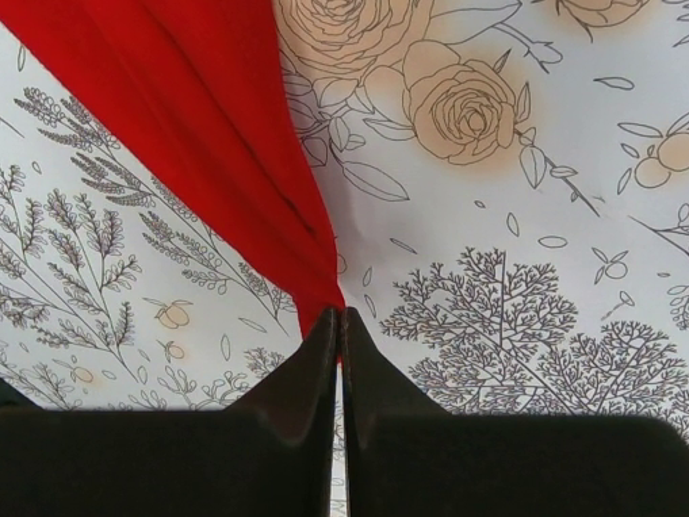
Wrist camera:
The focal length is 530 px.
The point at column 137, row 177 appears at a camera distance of 16.5 cm.
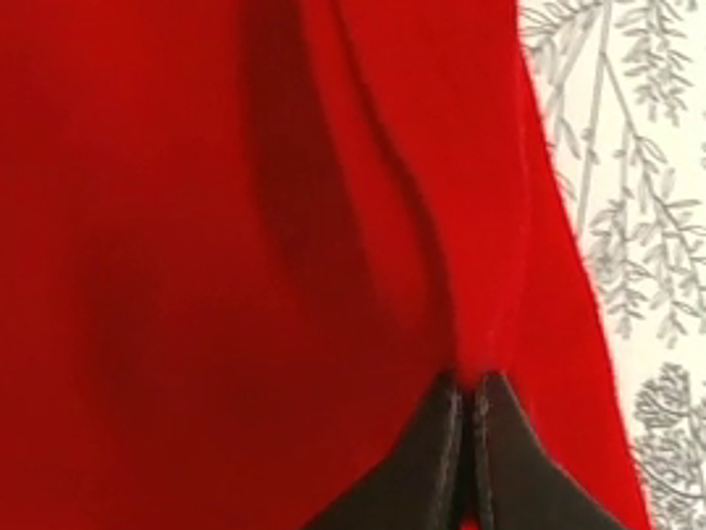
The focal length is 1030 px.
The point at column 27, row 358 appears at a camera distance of 18.4 cm.
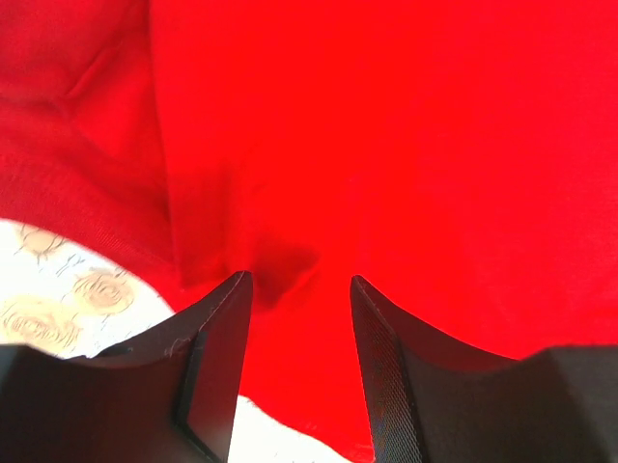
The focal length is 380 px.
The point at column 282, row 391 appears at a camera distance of 21.4 cm.
